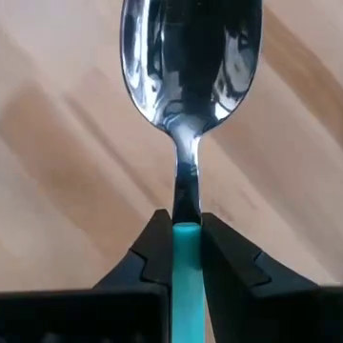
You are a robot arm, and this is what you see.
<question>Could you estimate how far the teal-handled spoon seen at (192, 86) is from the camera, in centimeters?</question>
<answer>10.1 cm.</answer>
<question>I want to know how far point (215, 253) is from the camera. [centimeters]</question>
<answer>7.7 cm.</answer>
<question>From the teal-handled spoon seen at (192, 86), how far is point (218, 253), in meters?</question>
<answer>0.055 m.</answer>
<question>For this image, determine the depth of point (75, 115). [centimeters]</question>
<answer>16.3 cm.</answer>
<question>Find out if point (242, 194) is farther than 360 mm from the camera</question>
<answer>Nope.</answer>
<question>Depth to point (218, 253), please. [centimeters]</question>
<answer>7.5 cm.</answer>
